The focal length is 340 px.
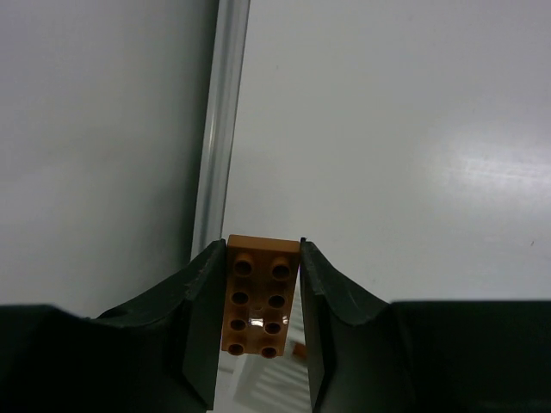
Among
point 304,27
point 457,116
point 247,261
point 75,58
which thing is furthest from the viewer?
point 304,27

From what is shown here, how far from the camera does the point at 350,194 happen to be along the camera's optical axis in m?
0.340

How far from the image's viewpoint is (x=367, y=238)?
0.341m

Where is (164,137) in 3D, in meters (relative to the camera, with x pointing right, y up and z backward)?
(-0.140, 0.085, -0.410)

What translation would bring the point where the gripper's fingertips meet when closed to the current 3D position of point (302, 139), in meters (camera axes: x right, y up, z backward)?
(0.031, 0.087, -0.197)

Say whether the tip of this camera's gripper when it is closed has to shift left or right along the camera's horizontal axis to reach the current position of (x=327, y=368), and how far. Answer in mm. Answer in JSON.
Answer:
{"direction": "right", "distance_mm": 17}

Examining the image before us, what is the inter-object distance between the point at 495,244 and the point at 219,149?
0.985ft

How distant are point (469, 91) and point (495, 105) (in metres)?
0.026

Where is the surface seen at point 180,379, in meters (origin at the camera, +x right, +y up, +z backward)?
(-0.022, -0.039, -0.075)

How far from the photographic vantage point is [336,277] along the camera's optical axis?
0.100 metres

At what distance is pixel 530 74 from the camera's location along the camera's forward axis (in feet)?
0.960

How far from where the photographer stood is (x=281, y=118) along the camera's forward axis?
1.142 feet

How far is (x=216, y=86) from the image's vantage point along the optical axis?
0.369 metres

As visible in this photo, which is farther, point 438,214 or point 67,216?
point 438,214

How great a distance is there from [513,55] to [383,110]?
0.117 m

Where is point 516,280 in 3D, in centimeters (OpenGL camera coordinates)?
(22.3, -6.9, -31.2)

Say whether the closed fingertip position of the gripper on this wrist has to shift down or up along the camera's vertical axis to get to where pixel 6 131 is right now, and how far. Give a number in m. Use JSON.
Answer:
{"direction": "up", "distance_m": 0.072}

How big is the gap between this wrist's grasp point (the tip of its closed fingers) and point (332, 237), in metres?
0.210

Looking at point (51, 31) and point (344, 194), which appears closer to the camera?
point (51, 31)

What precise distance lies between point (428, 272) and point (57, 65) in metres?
0.374

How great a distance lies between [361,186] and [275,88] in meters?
0.133

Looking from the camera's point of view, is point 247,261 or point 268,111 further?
point 268,111

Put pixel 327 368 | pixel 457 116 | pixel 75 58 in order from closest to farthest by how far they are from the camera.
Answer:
1. pixel 327 368
2. pixel 75 58
3. pixel 457 116

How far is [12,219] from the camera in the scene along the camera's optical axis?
0.830 feet

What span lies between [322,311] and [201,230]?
1.134ft

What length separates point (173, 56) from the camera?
0.396 meters

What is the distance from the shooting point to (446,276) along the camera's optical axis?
1.071ft
